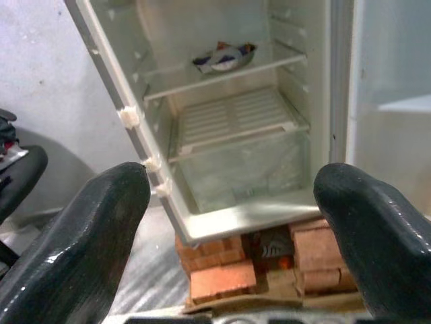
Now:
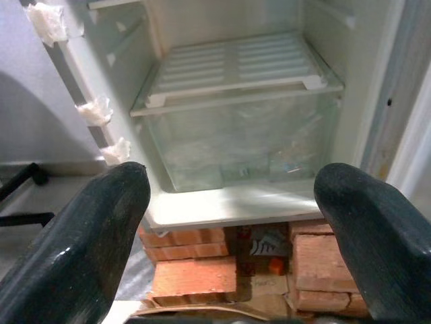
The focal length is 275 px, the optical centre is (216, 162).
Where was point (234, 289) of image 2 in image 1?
[254, 283]
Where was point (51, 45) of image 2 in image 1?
[131, 128]
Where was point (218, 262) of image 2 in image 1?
[239, 264]
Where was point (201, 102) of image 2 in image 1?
[216, 147]
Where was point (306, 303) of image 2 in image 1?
[310, 282]
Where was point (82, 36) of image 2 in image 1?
[144, 119]
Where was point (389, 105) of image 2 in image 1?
[334, 139]
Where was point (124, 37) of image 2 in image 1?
[158, 109]
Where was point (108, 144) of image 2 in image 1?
[160, 183]
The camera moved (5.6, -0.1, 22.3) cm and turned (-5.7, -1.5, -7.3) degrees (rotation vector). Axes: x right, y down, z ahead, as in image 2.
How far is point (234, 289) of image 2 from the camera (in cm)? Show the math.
Match in image 1: (254, 283)
Lens distortion: small
Corrected for the turn = (254, 283) rotated by (5.7, 1.5, 7.3) degrees = (246, 256)
Disparity in y = 256 - 289 = -33 px
Pixels from centre = 256 - 162 = 94 px
Depth = (focal length * move down - pixels from centre * move ahead) / disparity = (275 * (-0.1) - 94 * 22.3) / (-33) = (-27.5 - 2096.2) / (-33) = -2123.7 / (-33) = 64.4 cm
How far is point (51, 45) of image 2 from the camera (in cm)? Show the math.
Match in image 1: (131, 128)
Lens distortion: small
Corrected for the turn = (131, 128) rotated by (5.7, 1.5, 7.3) degrees = (144, 90)
Disparity in x = 144 - 51 = 93 px
Pixels from centre = 144 - 216 = -72 px
Depth = (focal length * move right - pixels from centre * move ahead) / disparity = (275 * 5.6 - (-72) * 22.3) / 93 = (1540 - (-1605.6)) / 93 = 3145.6 / 93 = 33.8 cm
